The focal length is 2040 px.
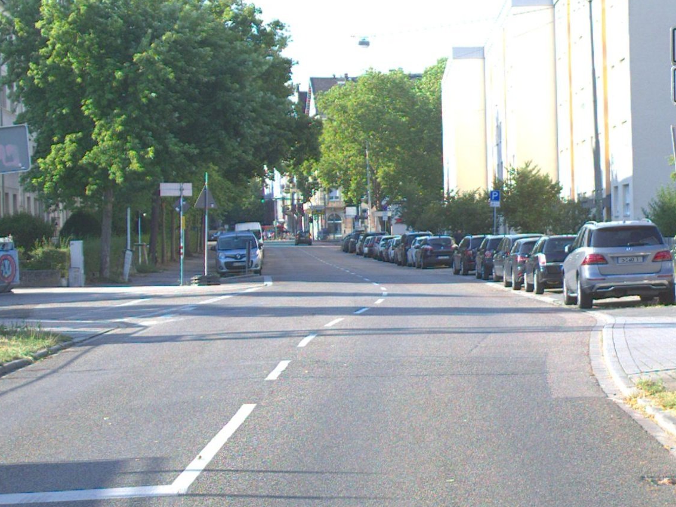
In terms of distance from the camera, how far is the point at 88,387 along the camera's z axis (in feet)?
69.7

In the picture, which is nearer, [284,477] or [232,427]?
[284,477]

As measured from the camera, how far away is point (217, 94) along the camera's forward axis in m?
70.2

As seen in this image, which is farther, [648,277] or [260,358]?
[648,277]

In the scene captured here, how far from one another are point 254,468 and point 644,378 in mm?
7208

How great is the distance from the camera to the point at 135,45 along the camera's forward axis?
228 feet

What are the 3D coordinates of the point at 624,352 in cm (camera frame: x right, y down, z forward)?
(326, 112, 2318)

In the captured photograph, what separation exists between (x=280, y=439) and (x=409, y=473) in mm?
2226

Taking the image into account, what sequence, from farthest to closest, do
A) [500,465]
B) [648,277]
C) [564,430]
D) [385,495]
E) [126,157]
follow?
[126,157], [648,277], [564,430], [500,465], [385,495]

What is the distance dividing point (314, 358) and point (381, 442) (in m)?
8.63

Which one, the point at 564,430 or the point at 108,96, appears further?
the point at 108,96

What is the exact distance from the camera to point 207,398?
62.1 feet

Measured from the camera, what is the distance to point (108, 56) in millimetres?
67657

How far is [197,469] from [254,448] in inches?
49.2

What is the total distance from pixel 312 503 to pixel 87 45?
57873mm

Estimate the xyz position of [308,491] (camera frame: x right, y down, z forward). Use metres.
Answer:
(-0.18, 1.43, 12.33)

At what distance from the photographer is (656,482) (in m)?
12.8

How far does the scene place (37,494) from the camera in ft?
41.1

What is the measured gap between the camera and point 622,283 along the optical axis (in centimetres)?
4045

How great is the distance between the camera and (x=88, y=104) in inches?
2695

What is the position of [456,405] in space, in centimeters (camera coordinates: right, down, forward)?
(104, 132, 1788)

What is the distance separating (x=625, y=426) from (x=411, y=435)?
1761 millimetres

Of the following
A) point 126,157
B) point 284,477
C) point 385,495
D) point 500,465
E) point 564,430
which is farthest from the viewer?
point 126,157
